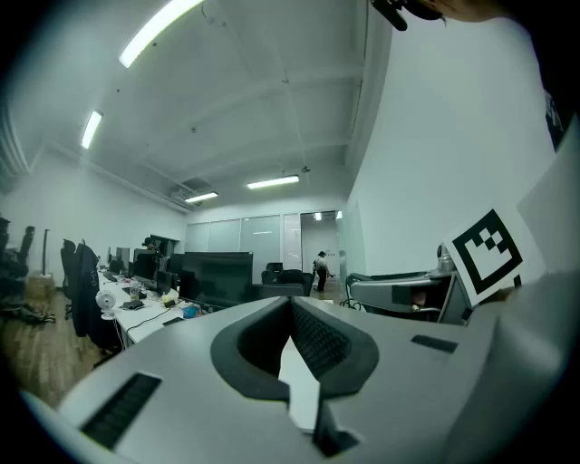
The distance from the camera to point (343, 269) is 11.6 feet.
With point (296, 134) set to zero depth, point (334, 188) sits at 3.4 feet.
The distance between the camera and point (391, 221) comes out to 4.7 feet.
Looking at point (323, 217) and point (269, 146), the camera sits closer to point (269, 146).
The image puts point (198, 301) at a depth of 3.0 feet.
